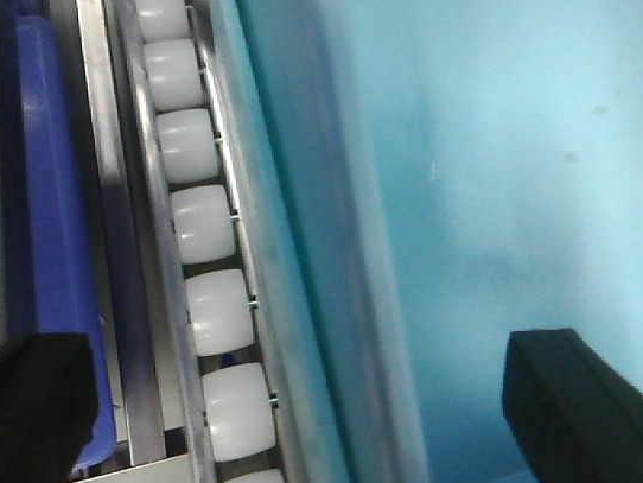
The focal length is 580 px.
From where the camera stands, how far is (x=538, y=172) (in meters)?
0.211

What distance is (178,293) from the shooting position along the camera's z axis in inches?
8.77

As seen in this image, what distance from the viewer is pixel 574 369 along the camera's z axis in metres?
0.098

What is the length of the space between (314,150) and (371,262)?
0.021 meters

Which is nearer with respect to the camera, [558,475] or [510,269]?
[558,475]

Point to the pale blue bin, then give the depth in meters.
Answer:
[498,120], 0.209 meters

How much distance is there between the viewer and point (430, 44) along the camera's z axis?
0.678 feet

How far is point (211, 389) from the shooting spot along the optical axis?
0.717 ft

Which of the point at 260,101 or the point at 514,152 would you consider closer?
the point at 260,101

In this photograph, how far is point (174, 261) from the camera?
227mm

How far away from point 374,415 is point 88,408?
5.2 cm

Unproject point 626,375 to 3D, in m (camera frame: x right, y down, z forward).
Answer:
(0.106, 0.046, 0.214)

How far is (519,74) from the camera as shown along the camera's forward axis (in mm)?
210

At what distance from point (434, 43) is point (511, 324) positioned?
0.102 m

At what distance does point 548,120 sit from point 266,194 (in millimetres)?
137

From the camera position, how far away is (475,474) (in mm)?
211

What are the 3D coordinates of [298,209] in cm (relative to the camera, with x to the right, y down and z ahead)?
(-0.4, -0.6, 11.1)
